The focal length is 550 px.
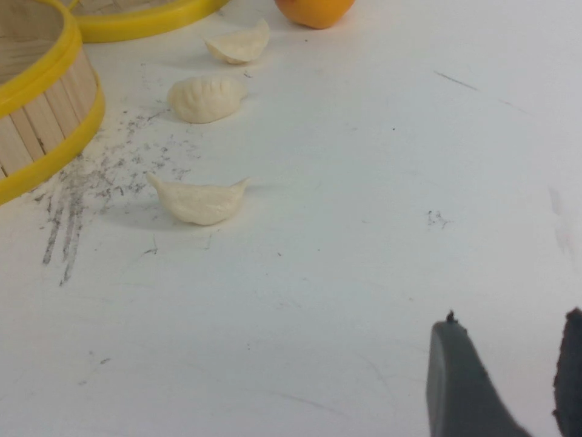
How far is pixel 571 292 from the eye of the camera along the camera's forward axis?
255 mm

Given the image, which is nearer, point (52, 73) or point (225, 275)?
point (225, 275)

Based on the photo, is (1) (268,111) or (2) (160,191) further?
(1) (268,111)

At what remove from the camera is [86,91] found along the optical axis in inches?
15.58

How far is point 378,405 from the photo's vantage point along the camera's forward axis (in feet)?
0.742

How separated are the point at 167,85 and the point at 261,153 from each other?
0.438 feet

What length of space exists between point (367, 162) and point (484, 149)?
0.237 ft

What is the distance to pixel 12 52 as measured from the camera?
18.01 inches

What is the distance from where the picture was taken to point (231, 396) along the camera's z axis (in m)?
0.238

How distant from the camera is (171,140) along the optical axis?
391 mm

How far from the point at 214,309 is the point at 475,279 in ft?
0.424

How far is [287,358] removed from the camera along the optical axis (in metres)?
0.248

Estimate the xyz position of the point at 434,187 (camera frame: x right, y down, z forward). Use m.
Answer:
(0.083, -0.018, 0.320)

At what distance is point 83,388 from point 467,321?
17.8 centimetres

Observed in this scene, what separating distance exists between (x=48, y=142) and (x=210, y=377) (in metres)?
0.213

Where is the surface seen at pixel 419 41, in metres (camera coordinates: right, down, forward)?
(0.104, -0.144, 0.450)

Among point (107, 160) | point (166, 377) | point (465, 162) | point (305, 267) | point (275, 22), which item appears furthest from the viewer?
point (275, 22)

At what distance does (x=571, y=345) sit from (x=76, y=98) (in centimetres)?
36.0

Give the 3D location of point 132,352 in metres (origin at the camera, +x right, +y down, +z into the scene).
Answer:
(-0.075, 0.064, 0.262)

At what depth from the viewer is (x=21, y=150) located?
1.164 feet

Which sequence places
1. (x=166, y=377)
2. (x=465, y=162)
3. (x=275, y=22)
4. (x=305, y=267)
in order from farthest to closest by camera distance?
(x=275, y=22) > (x=465, y=162) > (x=305, y=267) > (x=166, y=377)

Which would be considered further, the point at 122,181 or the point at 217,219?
the point at 122,181

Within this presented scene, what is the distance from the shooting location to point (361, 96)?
0.401 metres
